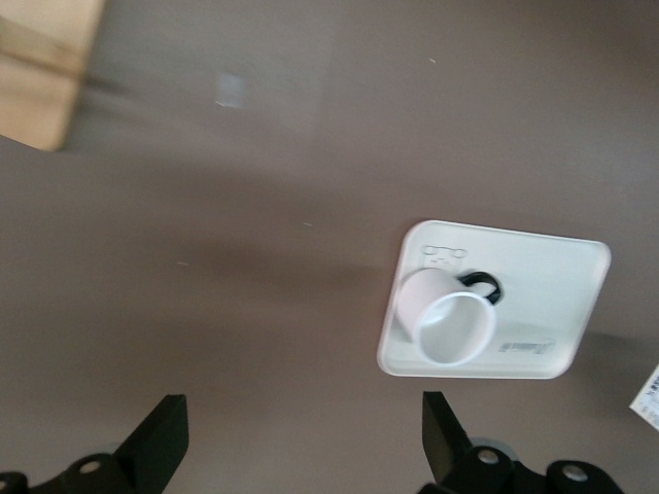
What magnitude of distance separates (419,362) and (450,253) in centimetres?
16.0

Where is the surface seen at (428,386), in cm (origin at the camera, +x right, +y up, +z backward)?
(13.8, -19.4, -57.1)

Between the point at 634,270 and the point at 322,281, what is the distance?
46.2 centimetres

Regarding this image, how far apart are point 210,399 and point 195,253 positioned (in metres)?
0.197

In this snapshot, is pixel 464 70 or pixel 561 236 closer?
pixel 464 70

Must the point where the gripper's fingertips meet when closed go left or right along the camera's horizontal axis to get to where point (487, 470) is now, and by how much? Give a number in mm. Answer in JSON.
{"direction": "right", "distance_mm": 49}

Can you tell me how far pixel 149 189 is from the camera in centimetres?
41.4

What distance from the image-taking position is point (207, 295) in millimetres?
463

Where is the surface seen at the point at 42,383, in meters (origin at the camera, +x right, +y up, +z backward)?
(-0.335, -0.153, -0.457)

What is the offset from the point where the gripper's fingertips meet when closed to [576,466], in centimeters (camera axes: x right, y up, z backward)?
(7.0, 1.0, 6.8)

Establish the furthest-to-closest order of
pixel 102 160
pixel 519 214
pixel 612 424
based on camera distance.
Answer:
pixel 612 424, pixel 519 214, pixel 102 160

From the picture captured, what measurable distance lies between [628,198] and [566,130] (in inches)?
5.70

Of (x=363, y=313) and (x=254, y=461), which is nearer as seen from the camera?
(x=363, y=313)

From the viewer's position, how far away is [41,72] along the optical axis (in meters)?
0.357

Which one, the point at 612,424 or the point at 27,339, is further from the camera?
the point at 612,424

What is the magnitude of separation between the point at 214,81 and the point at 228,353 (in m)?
0.311

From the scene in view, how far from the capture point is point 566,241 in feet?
1.760

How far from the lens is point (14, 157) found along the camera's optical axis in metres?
0.381

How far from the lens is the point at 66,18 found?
34.8 cm

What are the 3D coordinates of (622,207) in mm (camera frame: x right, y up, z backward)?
(394, 60, -538)

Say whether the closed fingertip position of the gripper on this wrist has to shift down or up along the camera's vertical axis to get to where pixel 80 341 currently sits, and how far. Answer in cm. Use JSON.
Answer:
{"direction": "down", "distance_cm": 4.0}

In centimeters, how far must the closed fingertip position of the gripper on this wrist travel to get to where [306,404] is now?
40.2

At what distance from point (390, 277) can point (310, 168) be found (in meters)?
0.170

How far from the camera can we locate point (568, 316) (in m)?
0.579

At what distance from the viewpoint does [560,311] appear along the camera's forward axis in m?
0.573

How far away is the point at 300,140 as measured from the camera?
16.88 inches

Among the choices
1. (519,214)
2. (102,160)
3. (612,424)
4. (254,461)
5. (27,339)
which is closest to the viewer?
(102,160)
